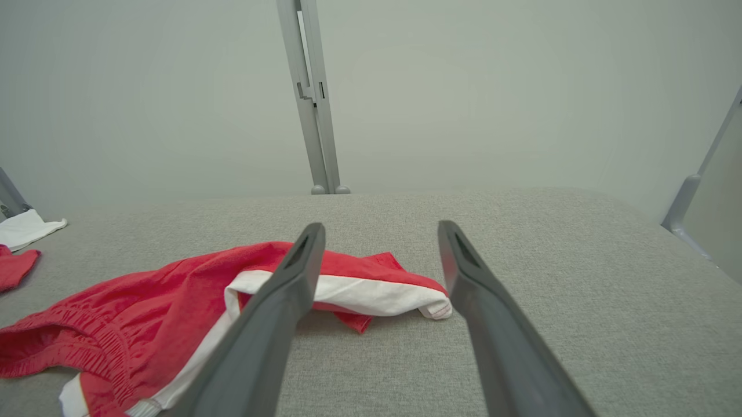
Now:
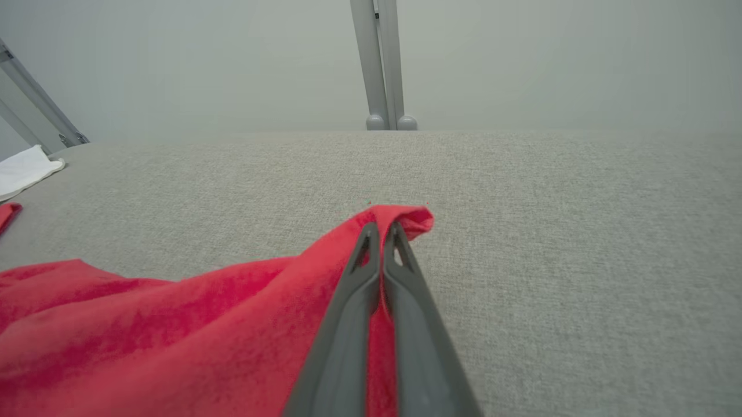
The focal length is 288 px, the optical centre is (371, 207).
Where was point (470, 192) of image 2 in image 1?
[373, 222]
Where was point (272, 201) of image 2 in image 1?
[258, 234]
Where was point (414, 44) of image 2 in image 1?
[343, 137]
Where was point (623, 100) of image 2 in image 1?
[480, 172]
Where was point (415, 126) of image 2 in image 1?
[348, 192]
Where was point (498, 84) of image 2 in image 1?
[402, 164]
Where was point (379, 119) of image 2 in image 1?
[321, 188]
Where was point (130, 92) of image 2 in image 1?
[94, 166]
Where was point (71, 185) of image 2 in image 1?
[83, 236]
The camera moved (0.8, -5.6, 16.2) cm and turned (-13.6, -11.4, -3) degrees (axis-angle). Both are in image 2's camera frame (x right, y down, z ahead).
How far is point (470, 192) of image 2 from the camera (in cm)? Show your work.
Same point in image 1: (373, 222)
Lens distortion: small
Without the rotation = (373, 222) rotated by (13.6, 11.4, 3) degrees = (433, 154)
Shift in y = 154 - 192 = -38 px
Pixels from centre = 154 - 207 = -53 px
Depth = (focal length · move down - pixels from centre · move ahead) / shift = (288 · (-5.6) - (-53) · 16.2) / (-38) = (-1612.8 - (-858.6)) / (-38) = -754.2 / (-38) = 19.8 cm
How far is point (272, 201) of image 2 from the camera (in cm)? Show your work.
Same point in image 1: (258, 234)
Lens distortion: small
Without the rotation = (258, 234) rotated by (13.6, 11.4, 3) degrees = (320, 161)
Shift in x = 320 - 272 = 48 px
Pixels from centre = 320 - 371 = -51 px
Depth = (focal length · move right - pixels from centre · move ahead) / shift = (288 · 0.8 - (-51) · 16.2) / 48 = (230.4 - (-826.2)) / 48 = 1056.6 / 48 = 22.0 cm
